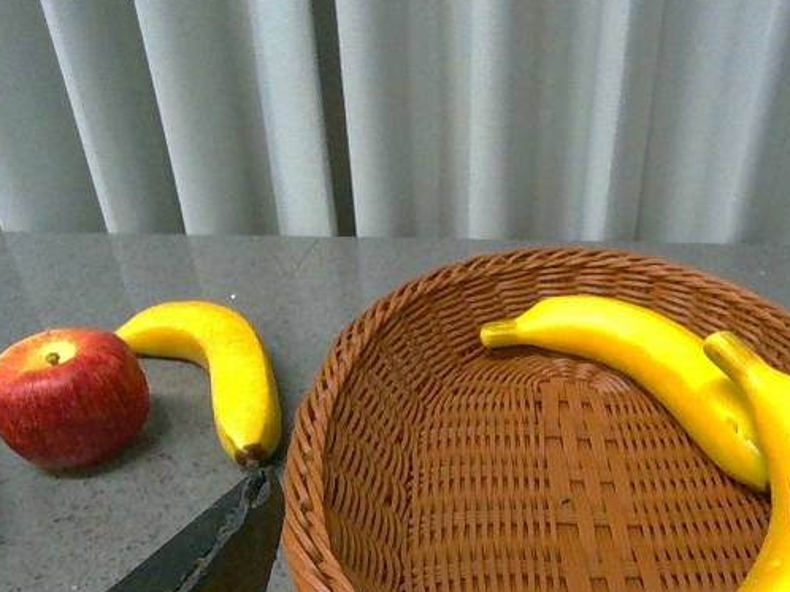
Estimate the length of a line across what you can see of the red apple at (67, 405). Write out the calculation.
True span ≈ 7.2 cm
Edge pixels: (67, 329), (67, 468)
Span in the image = 468 - 329 = 139 px
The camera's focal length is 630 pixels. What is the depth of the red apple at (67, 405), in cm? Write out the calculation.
Distance = focal length * true span / span in the image = 630 * 7.2 / 139 = 32.6 cm
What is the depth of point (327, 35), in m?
0.554
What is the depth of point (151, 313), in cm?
42.0
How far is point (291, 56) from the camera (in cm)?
55.3
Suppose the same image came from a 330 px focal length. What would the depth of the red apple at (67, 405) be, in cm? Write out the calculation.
Distance = focal length * true span / span in the image = 330 * 7.2 / 139 = 17.1 cm
